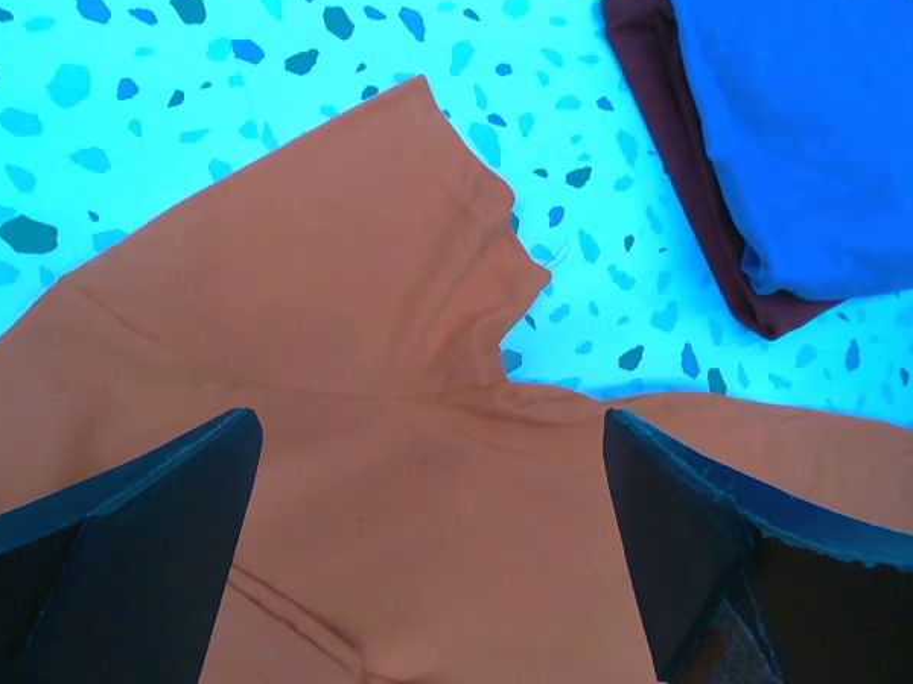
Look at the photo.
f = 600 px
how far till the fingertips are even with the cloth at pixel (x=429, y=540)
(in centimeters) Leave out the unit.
3.0
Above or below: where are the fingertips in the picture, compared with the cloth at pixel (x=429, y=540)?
above
